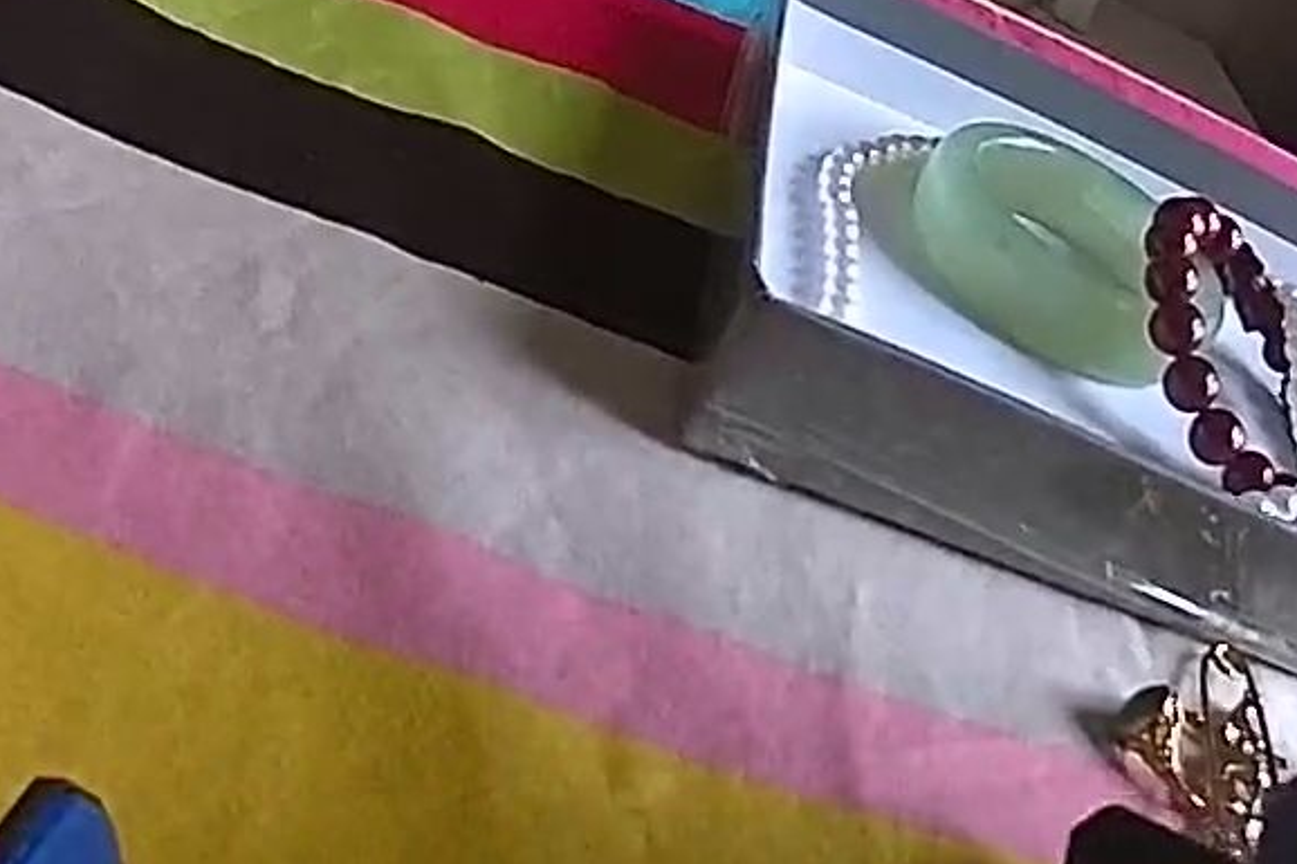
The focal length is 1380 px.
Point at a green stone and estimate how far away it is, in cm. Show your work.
Position in the image: (1024, 279)
Edges: (917, 170), (1148, 309)
Apparent size = sqrt((1148 - 917)**2 + (309 - 170)**2) = 270 px
True size ~ 5.9 cm
Distance from the camera = focal length * true size / apparent size = 1380 * 5.9 / 270 = 30.2 cm
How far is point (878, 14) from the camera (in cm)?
34.8
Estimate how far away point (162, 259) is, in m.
0.212
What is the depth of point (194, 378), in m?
0.196
